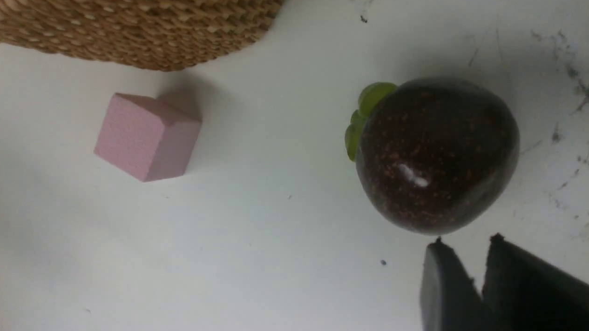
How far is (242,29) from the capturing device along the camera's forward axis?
8.21 inches

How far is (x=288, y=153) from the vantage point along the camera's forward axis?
0.233 meters

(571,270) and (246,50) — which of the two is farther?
(246,50)

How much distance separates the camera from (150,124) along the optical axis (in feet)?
0.728

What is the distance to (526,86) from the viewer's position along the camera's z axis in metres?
0.193

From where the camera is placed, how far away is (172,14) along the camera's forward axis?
16.6cm

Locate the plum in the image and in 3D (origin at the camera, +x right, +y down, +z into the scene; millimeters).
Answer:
[436, 153], at (50, -4, 146)

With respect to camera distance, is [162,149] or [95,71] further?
[95,71]

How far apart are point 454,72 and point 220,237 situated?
157 millimetres

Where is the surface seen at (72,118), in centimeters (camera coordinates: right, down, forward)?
(-14.5, -3.1, 28.3)

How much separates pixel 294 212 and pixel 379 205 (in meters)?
0.077

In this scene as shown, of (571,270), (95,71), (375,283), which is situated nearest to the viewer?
(571,270)

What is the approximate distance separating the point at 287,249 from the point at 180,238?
0.230 ft

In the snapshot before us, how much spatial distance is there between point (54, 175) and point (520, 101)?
11.28 inches

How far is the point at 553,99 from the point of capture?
0.189 m

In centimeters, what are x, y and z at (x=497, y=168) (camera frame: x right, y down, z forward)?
(7.3, 0.1, 15.0)

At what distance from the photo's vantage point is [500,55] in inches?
7.70

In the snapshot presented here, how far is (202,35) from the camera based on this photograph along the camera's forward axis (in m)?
0.195
